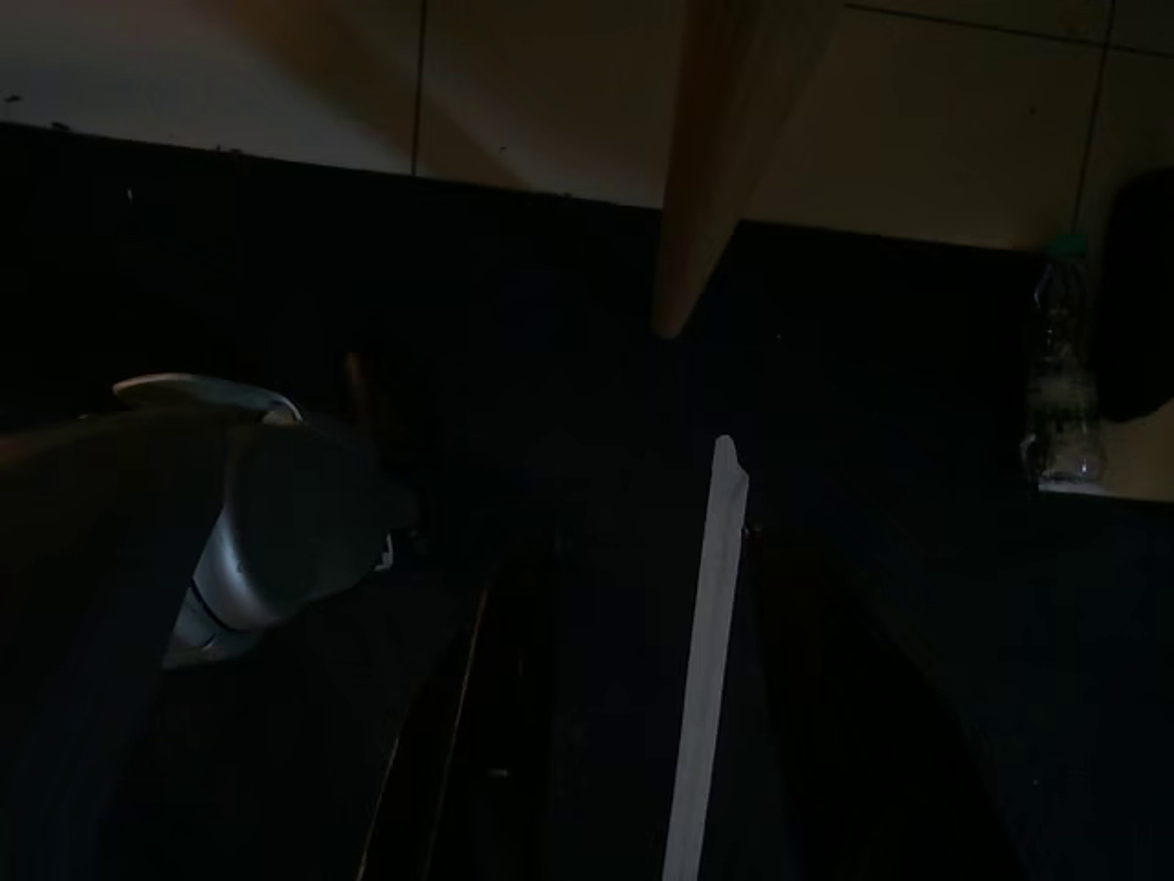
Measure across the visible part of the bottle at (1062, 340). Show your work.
Actual span ≈ 22.2 cm
Edges: (1062, 237), (1062, 490)
Span in pixels = 490 - 237 = 253 px
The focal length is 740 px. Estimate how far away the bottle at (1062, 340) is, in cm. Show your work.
Distance = focal length * actual span / span in pixels = 740 * 22.2 / 253 = 64.9 cm
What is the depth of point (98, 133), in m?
0.565
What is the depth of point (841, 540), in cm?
65.4
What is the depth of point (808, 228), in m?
0.629
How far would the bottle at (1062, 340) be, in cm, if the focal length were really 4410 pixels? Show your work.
Distance = focal length * actual span / span in pixels = 4410 * 22.2 / 253 = 387.0 cm
